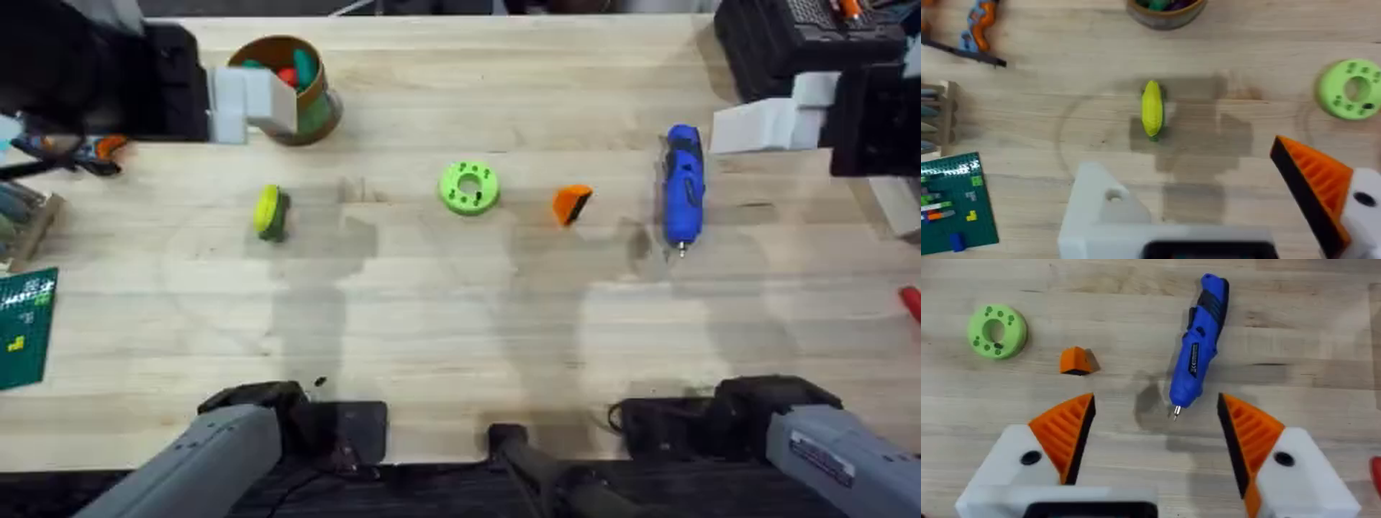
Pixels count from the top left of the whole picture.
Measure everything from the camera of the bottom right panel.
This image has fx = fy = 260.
Question: Q: distance between the blue screwdriver at (1198, 338) and the loose orange wedge at (1076, 361) in cm? No need to be exact.
Answer: 18 cm

Question: How far should the jaws open to grab the blue screwdriver at (1198, 338) in cm? No need to be exact.
Answer: 5 cm

Question: How long is the blue screwdriver at (1198, 338) at its longest point in cm? No need to be exact.
Answer: 20 cm

Question: Looking at this photo, what's the depth of the blue screwdriver at (1198, 338) in cm? No need to be exact.
Answer: 39 cm

